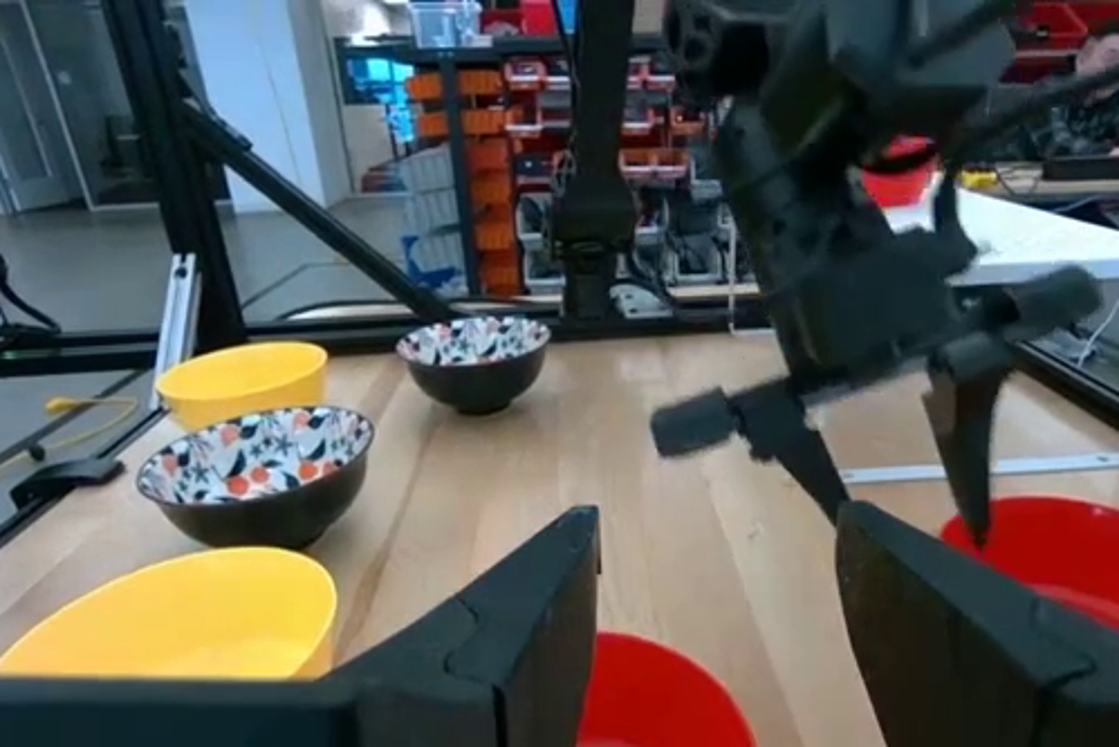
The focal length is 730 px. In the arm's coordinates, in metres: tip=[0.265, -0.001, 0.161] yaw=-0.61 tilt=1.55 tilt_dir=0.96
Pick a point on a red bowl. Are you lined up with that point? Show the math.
Red bowl: pixel (1099, 559)
Spot straight below the gripper: below the picture
Gap right in the picture ≈ 0.193 m
Gap up in the picture ≈ 0.191 m
Picture right, in the arm's axes = (cos(yaw), sin(yaw)) = (cos(-0.61), sin(-0.61)) = (0.820, -0.573)
Picture up, in the arm's axes = (-sin(yaw), cos(yaw)) = (0.573, 0.820)
Move = gap right × picture right + gap up × picture up = 0.193 × (0.820, -0.573) + 0.191 × (0.573, 0.820) = (0.268, 0.046) m
New position = tip + move = (0.265, -0.001) + (0.268, 0.046) = (0.533, 0.045) m
Length of the move = √(0.268² + 0.046²) = 0.272 m
Lined up (within 0.02 m)? 0.272 ≥ 0.02, so no
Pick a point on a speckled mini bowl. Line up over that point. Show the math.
Speckled mini bowl: pixel (272, 463)
Spot straight below the gripper: below the picture
Gap right in the picture ≈ -0.244 m
Gap up in the picture ≈ 0.306 m
Picture right, in the arm's axes = (cos(yaw), sin(yaw)) = (cos(-0.61), sin(-0.61)) = (0.820, -0.573)
Picture up, in the arm's axes = (-sin(yaw), cos(yaw)) = (0.573, 0.820)
Move = gap right × picture right + gap up × picture up = -0.244 × (0.820, -0.573) + 0.306 × (0.573, 0.820) = (-0.025, 0.391) m
New position = tip + move = (0.265, -0.001) + (-0.025, 0.391) = (0.240, 0.390) m
Length of the move = √((-0.025)² + 0.391²) = 0.392 m
Lined up already (within 0.02 m)? 0.392 ≥ 0.02, so no
